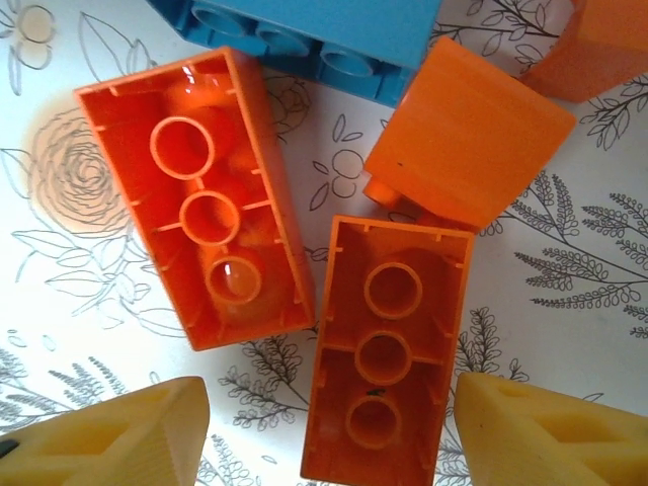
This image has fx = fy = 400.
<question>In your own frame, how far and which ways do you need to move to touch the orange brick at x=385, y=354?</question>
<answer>1.3 cm to the right; 0.6 cm up; 0.6 cm forward</answer>
